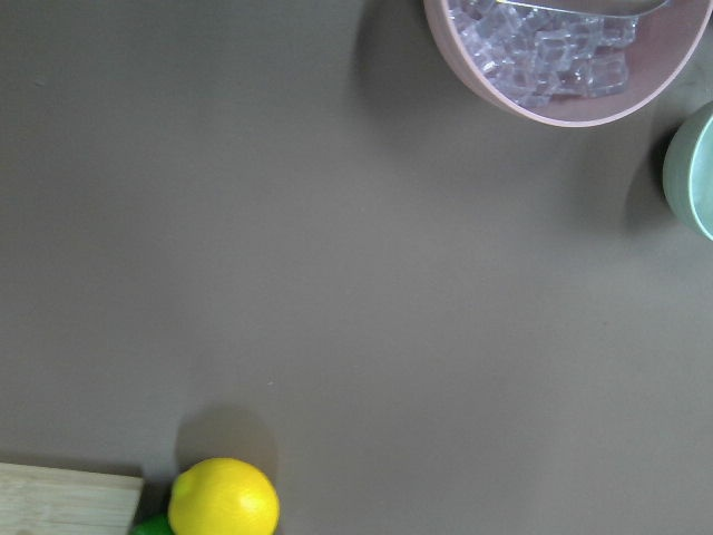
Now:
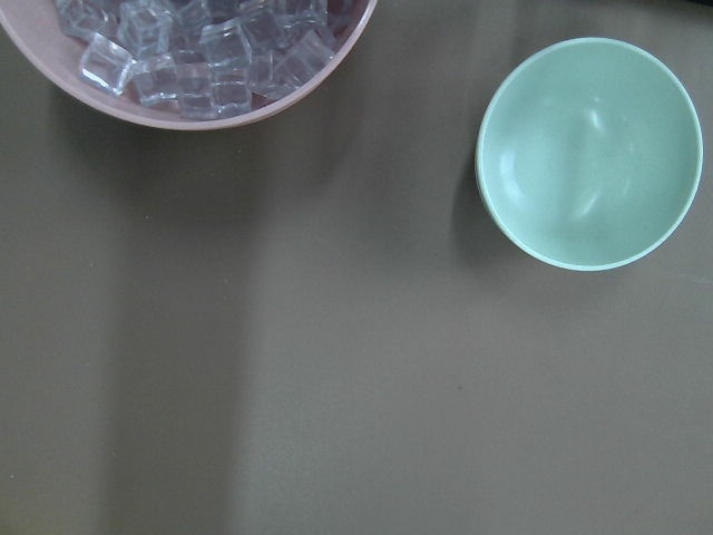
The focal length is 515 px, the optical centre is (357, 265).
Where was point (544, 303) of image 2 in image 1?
[668, 263]
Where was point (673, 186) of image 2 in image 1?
out of view
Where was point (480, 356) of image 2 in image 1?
[622, 298]
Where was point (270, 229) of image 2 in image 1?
[504, 192]
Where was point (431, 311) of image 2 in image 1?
[599, 264]
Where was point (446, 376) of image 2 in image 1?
[598, 312]
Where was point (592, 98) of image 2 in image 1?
out of view
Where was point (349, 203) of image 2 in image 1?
[562, 177]
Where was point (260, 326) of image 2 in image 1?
[483, 268]
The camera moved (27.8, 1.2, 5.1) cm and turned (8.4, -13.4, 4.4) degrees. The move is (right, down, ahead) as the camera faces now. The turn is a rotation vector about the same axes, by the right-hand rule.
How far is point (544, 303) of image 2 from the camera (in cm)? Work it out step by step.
In image 1: (668, 263)
Lens distortion: small
With the camera's turn undone = (668, 263) rotated by (-8.4, 13.4, -4.4) degrees = (869, 312)
Disparity in x = 869 - 544 = 325 px
Pixels from centre = 869 - 357 = 512 px
Depth = (focal length * move right - pixels from centre * move ahead) / disparity = (515 * 27.8 - 512 * 5.1) / 325 = (14317 - 2611.2) / 325 = 11705.8 / 325 = 36.0 cm
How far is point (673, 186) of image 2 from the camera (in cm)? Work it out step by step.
In image 1: out of view, so can't triangulate
Depth by eye ≈ 31.3 cm
